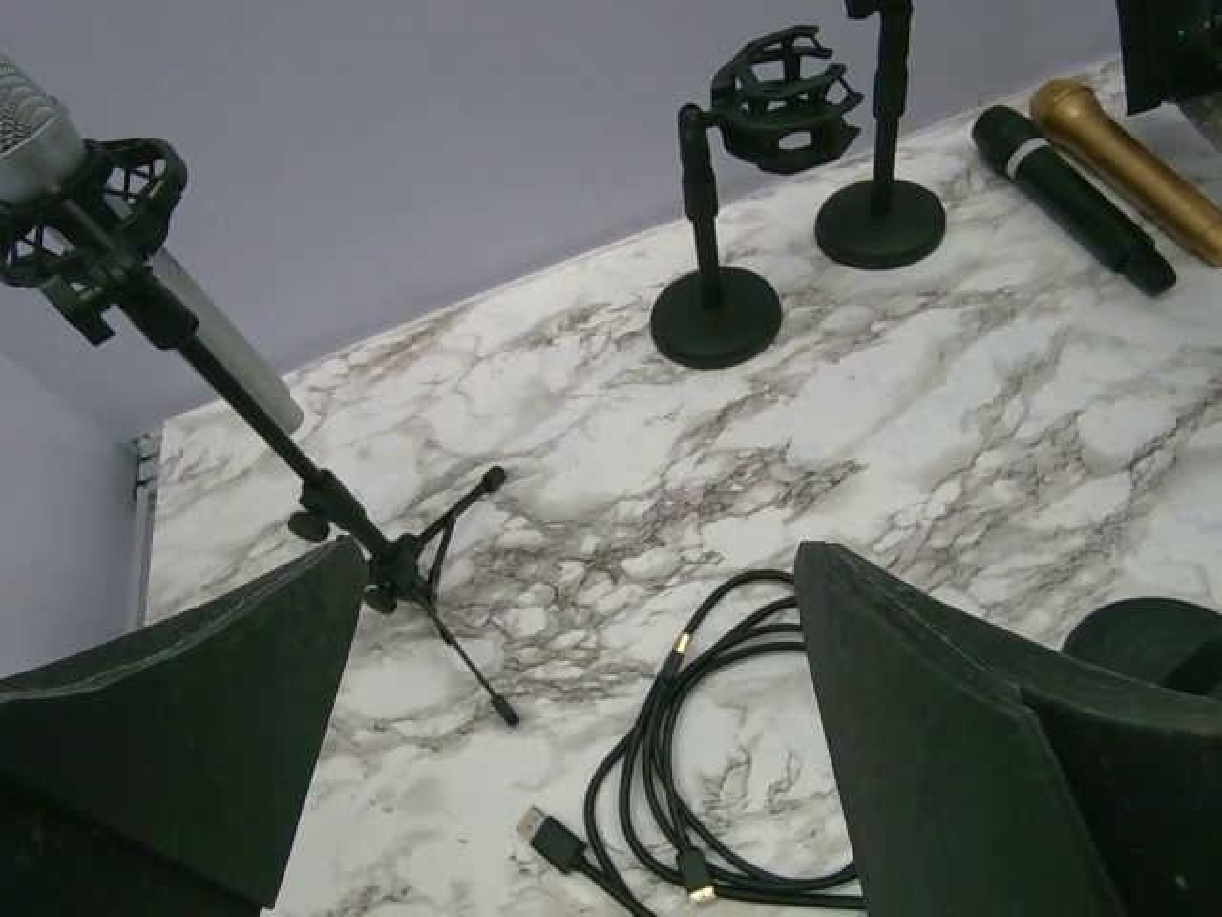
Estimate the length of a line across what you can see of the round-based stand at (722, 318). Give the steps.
Physical size ≈ 10.7 cm
Edge pixels: (652, 318), (781, 318)
Apparent size = 781 - 652 = 129 px
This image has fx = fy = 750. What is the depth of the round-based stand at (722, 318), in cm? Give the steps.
Distance = focal length * physical size / apparent size = 750 * 10.7 / 129 = 62.2 cm
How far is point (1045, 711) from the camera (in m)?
0.067
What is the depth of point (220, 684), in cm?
9.5
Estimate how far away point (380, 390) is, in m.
0.673
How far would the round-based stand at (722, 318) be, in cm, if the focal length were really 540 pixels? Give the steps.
Distance = focal length * physical size / apparent size = 540 * 10.7 / 129 = 44.8 cm
